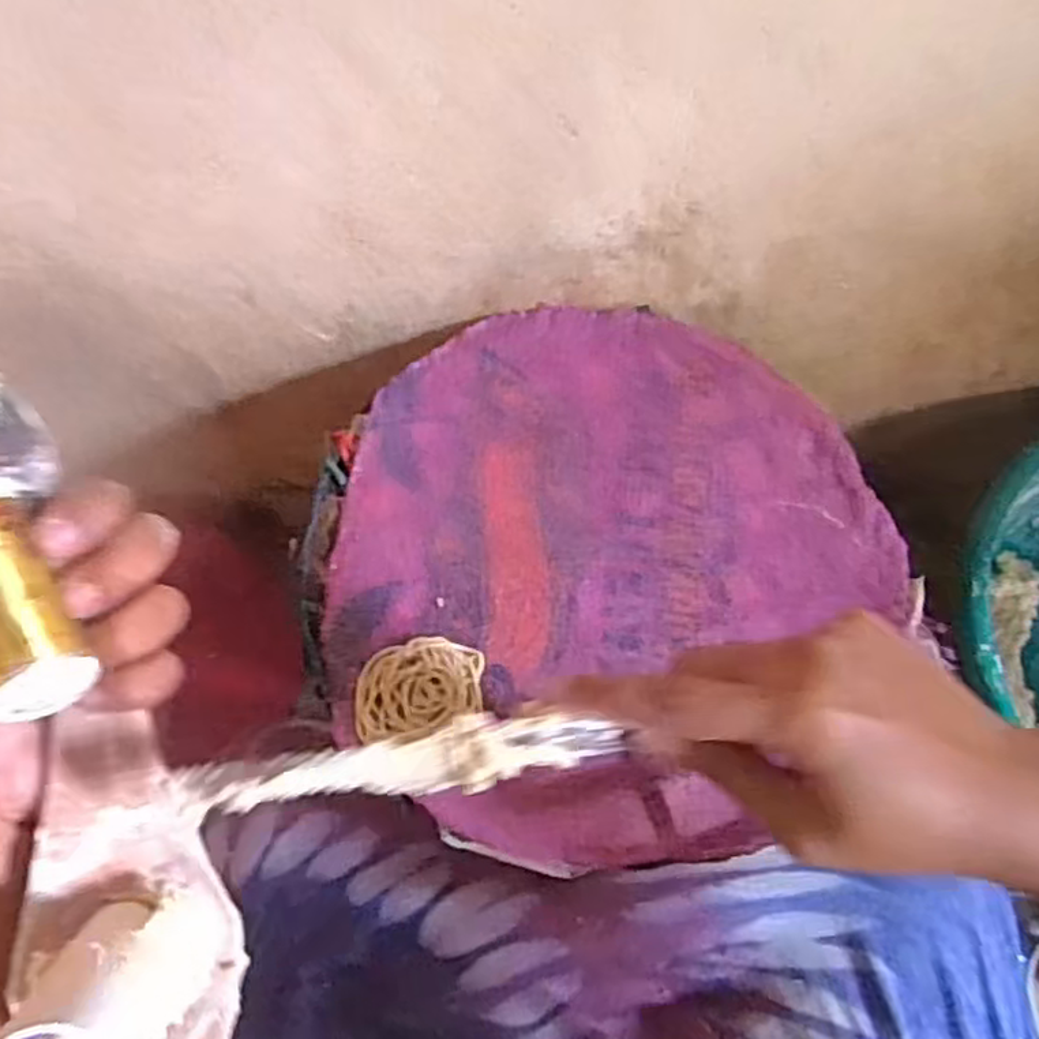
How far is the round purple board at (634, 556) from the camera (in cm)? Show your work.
Opposite edges: (309, 588), (918, 588)
Real size ~ 36.2 cm
Size in the image = 918 - 309 = 609 px
Focal length ~ 900 px
Depth = focal length * real size / size in the image = 900 * 36.2 / 609 = 53.5 cm
